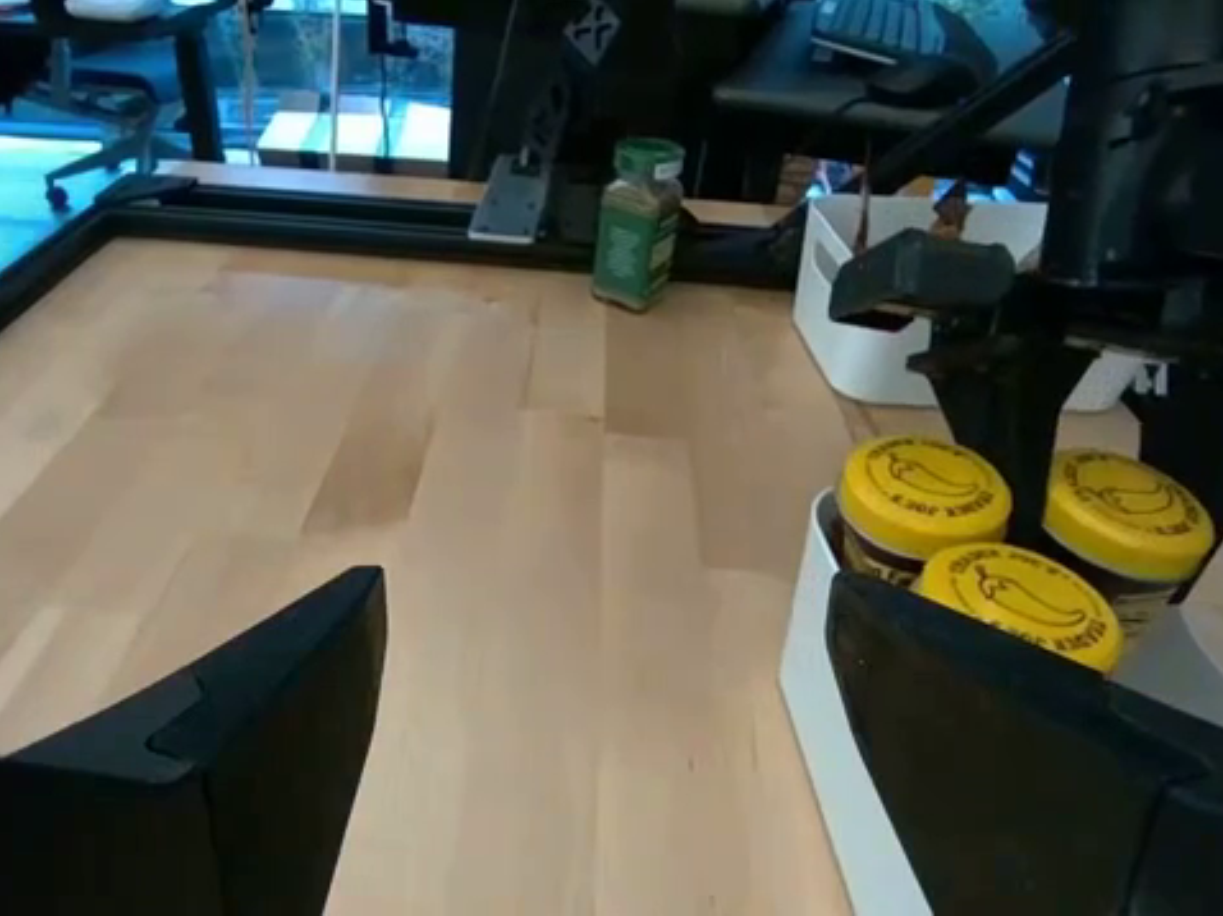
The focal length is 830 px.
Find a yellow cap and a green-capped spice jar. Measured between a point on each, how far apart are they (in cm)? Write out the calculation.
Yellow cap: at (1127, 518), depth: about 24.5 cm
Green-capped spice jar: at (643, 195), depth: about 54.0 cm
Offset across the image: about 21.5 cm
Depth offset = 54.0 - 24.5 = 29.5 cm
Straight-line distance = sqrt(offset across the image^2 + depth offset^2) = sqrt(21.5^2 + 29.5^2) = 36.5 cm
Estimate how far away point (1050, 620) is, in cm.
21.0
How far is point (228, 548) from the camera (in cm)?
37.9
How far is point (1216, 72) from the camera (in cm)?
22.3
